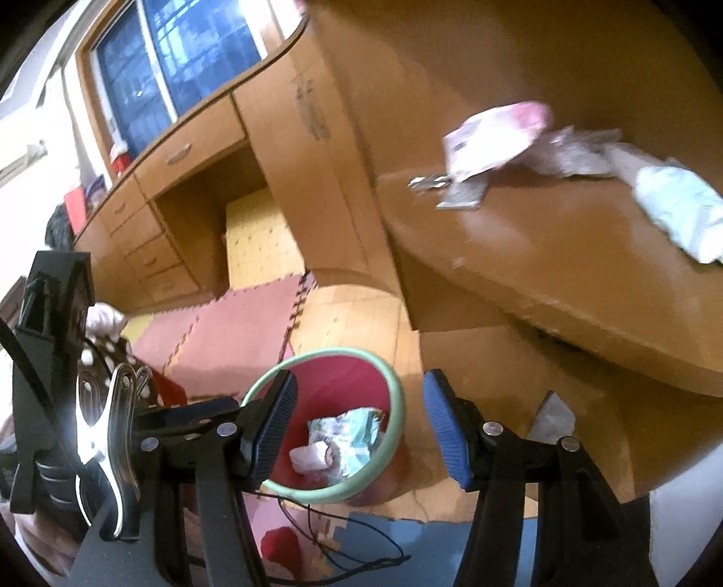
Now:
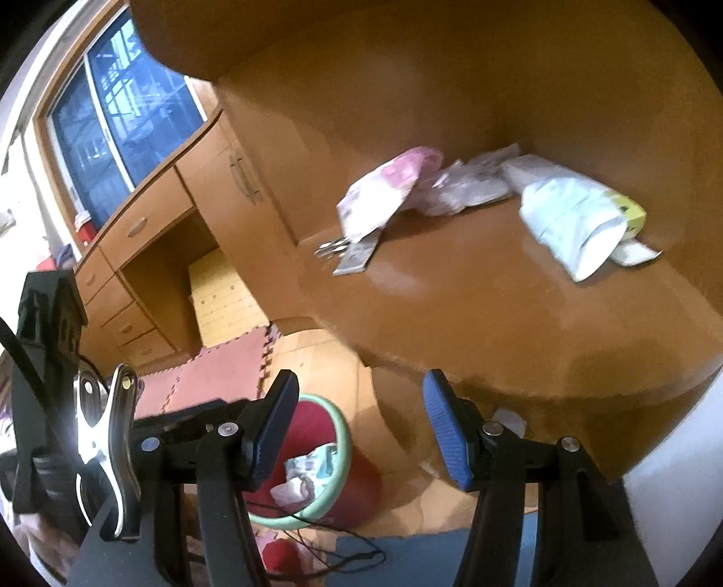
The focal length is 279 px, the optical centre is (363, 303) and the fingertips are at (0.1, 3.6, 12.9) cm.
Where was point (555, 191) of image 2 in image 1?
[674, 178]
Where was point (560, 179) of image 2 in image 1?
[678, 169]
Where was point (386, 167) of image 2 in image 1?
[510, 109]
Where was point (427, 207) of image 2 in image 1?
[537, 163]
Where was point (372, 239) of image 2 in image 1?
[479, 180]
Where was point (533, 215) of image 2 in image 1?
[650, 196]
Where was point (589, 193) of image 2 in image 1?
[705, 189]
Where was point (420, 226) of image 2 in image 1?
[525, 182]
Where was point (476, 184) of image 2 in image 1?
[586, 154]
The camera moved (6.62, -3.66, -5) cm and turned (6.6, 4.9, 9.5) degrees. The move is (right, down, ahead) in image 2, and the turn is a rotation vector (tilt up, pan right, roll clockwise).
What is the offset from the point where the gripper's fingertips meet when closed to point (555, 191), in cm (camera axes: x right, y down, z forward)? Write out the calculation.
Match in image 1: (674, 178)
Lens distortion: too large to triangulate
Estimated depth ≈ 17.7 cm
Right of the camera ≈ 15.9 cm
Down from the camera ≈ -9.3 cm
From the fingertips = (right, down, depth) - fingertips = (15.9, -9.3, 17.7) - (0.1, 3.6, 12.9) = (15.8, -12.9, 4.8) cm
Would closing now pinch that exact spot? no
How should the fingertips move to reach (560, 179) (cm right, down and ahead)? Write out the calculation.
Match in image 1: (678, 169)
Lens distortion: too large to triangulate
Estimated depth ≈ 17.2 cm
Right of the camera ≈ 16.4 cm
Down from the camera ≈ -10.3 cm
From the fingertips = (right, down, depth) - fingertips = (16.4, -10.3, 17.2) - (0.1, 3.6, 12.9) = (16.3, -13.9, 4.3) cm
Would closing now pinch that exact spot? no
